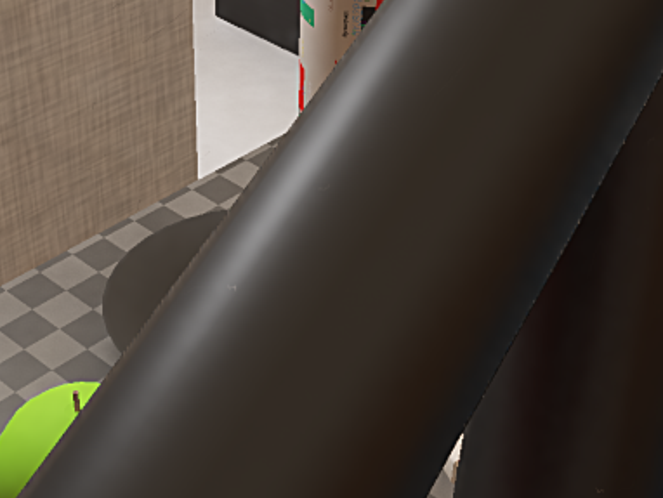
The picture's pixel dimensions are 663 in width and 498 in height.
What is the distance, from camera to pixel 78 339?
70.2 cm

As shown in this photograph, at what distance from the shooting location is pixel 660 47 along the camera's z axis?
0.290 metres

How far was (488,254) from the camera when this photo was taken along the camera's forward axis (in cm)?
24.6

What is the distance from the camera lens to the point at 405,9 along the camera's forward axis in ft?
0.902

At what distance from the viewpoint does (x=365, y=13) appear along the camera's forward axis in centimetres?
71.9

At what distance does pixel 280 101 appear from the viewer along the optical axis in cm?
207.9

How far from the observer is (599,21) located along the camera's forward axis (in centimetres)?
27.3

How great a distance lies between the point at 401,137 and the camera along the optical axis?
0.816ft
